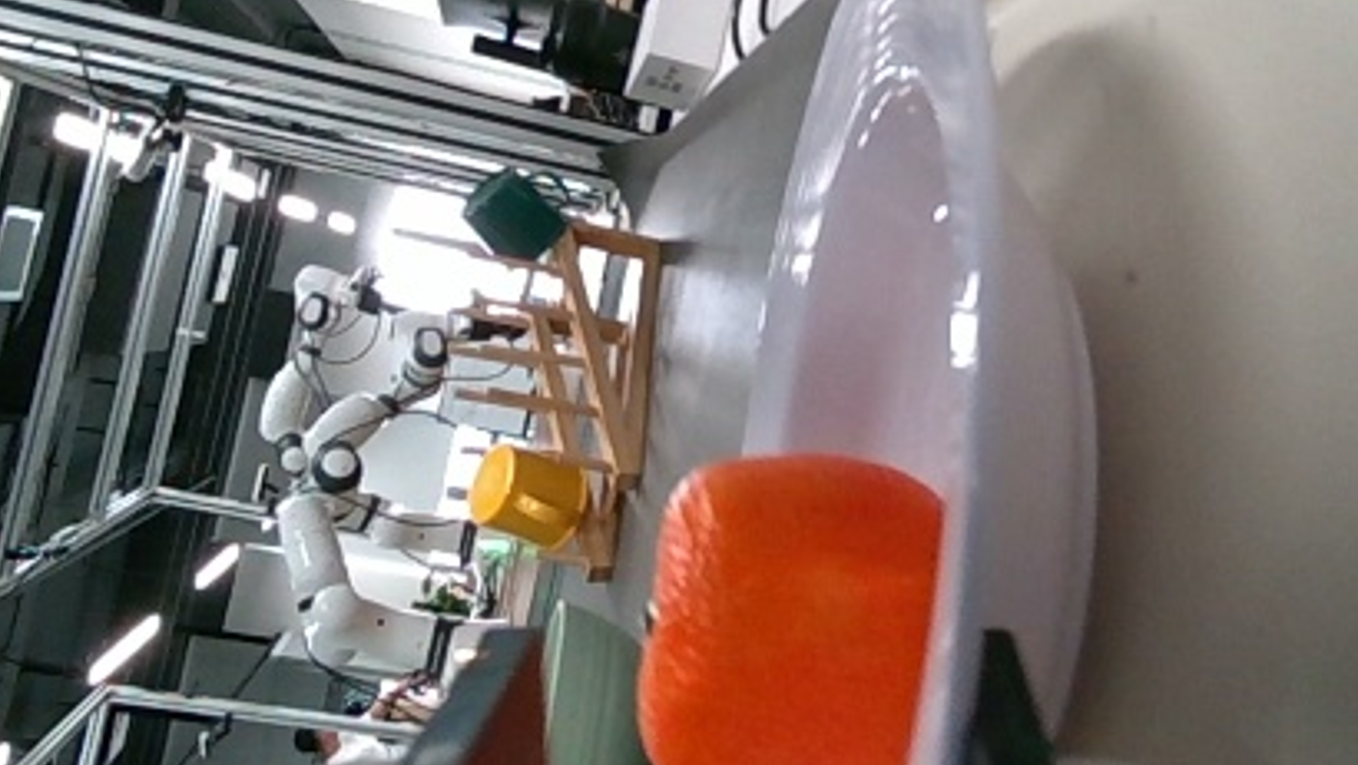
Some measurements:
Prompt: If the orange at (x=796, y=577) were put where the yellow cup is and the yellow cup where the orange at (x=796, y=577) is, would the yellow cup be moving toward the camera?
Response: yes

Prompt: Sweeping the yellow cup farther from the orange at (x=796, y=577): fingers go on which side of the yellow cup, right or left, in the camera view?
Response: right

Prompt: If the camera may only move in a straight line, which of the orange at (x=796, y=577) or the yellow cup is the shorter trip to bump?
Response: the orange

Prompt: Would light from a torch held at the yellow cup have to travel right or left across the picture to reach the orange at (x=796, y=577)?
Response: right

